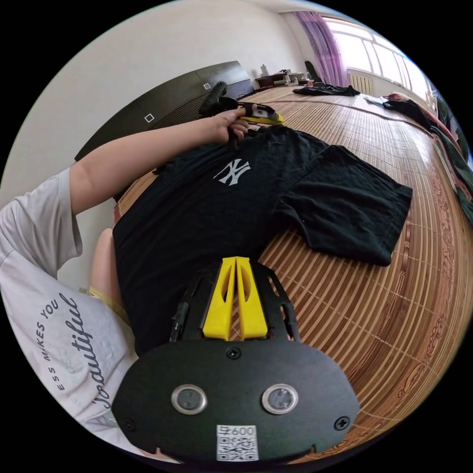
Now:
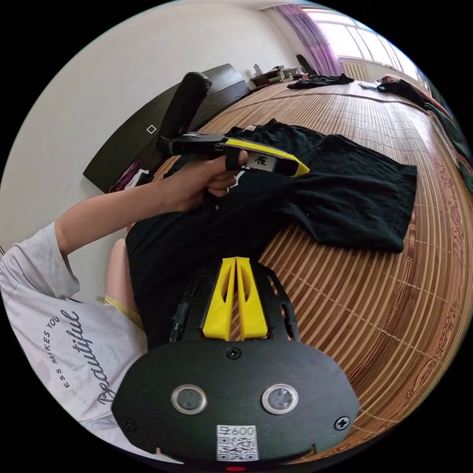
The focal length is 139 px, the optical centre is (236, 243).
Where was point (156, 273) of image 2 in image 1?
[146, 268]
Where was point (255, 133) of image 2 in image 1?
[260, 134]
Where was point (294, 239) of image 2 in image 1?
[290, 243]
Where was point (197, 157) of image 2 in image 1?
moved
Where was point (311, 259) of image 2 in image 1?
[306, 264]
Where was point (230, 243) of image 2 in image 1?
[227, 242]
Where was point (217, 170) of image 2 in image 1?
moved
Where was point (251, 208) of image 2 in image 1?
[249, 209]
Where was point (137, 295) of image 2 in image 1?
[125, 290]
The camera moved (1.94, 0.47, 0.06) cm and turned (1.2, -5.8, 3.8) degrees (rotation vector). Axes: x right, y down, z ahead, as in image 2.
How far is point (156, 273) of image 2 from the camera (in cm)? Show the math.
Match in image 1: (146, 268)
Lens distortion: too large to triangulate
Depth by eye ≈ 33.5 cm
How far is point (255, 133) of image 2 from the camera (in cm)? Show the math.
Match in image 1: (260, 134)
Lens distortion: too large to triangulate
Depth by eye ≈ 38.7 cm
